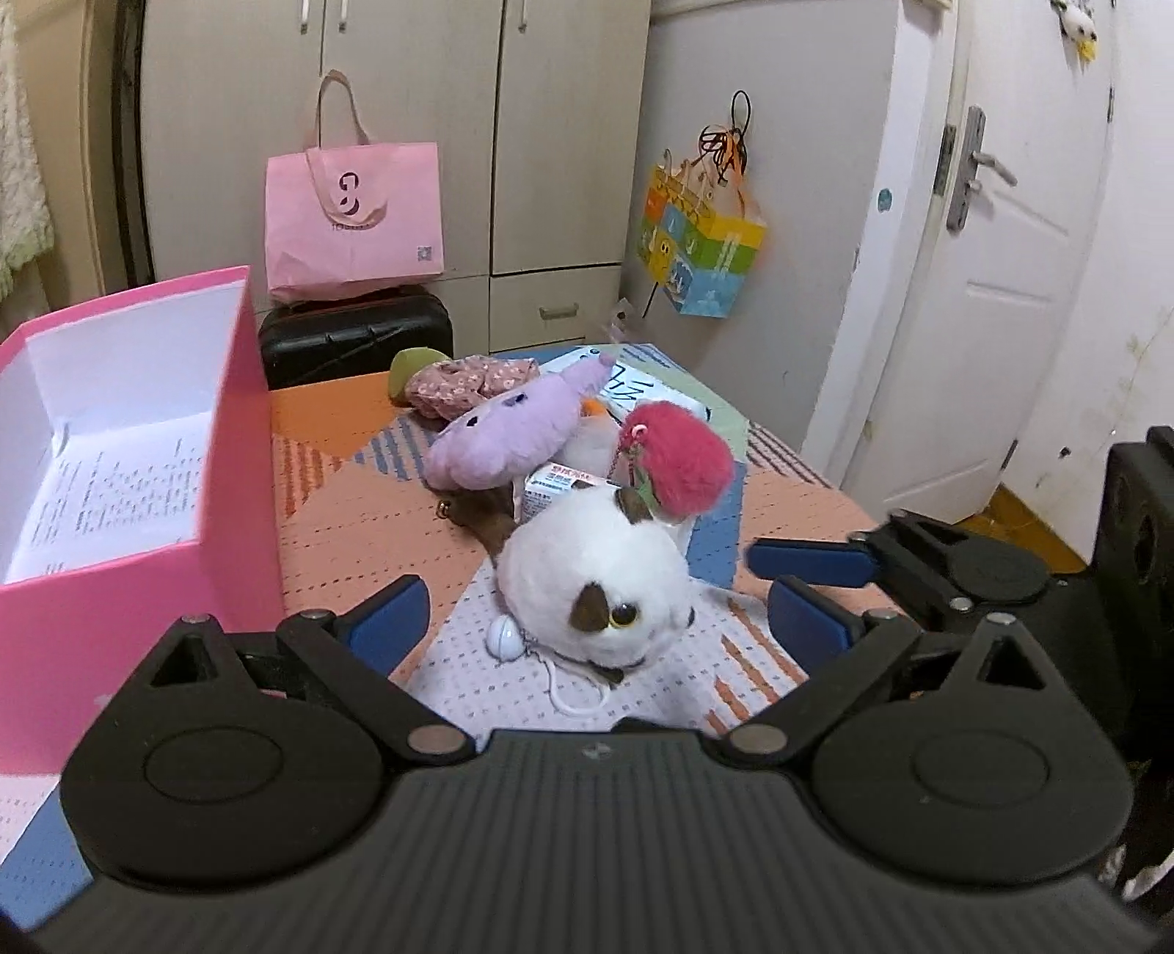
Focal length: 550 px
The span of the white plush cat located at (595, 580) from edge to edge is 6.9 centimetres.
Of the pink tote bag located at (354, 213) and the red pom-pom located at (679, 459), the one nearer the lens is the red pom-pom.
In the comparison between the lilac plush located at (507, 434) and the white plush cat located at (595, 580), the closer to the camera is the white plush cat.
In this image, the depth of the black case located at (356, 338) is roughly 83.5 centimetres.
